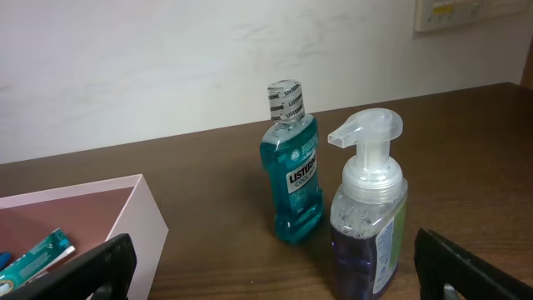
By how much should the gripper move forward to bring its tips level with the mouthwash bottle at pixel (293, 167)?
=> ~15.9 centimetres
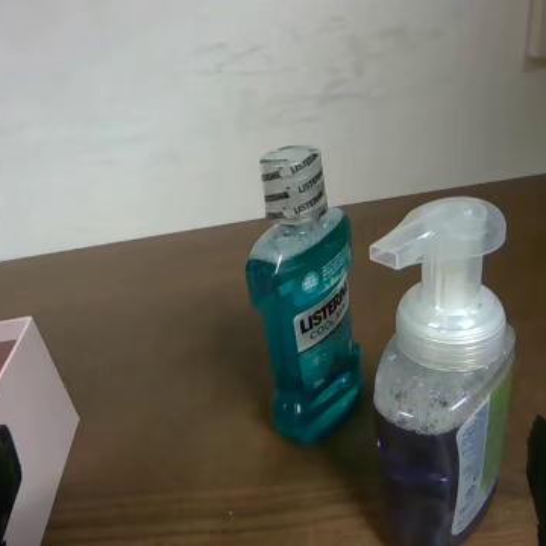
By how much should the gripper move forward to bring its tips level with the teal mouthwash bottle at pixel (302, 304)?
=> ~15.8 centimetres
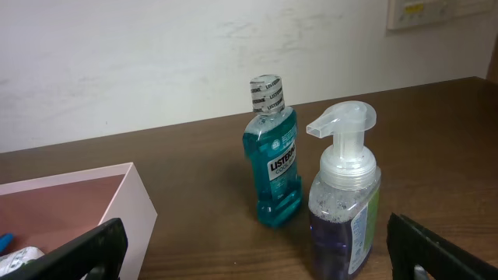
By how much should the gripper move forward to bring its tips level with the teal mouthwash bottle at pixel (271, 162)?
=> ~15.9 centimetres
